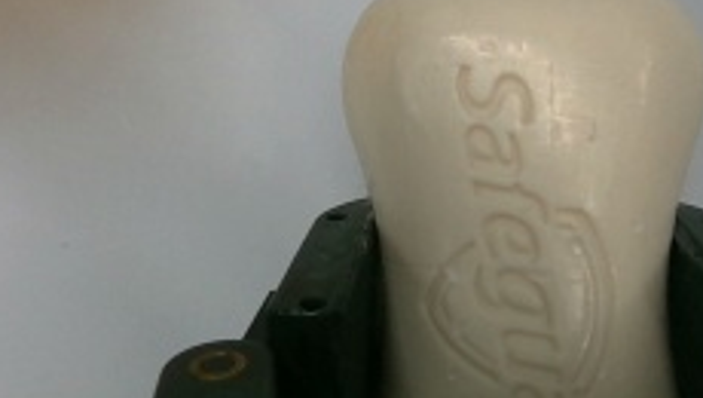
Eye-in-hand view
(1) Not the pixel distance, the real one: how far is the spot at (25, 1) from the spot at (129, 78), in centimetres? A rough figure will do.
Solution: Around 3 cm
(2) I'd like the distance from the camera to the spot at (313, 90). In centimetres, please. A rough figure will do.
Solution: Around 15 cm
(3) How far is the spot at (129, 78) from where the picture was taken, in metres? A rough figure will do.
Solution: Around 0.16 m
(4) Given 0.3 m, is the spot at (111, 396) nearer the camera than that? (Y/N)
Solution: Y
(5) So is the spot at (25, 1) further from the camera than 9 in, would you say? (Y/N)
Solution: N
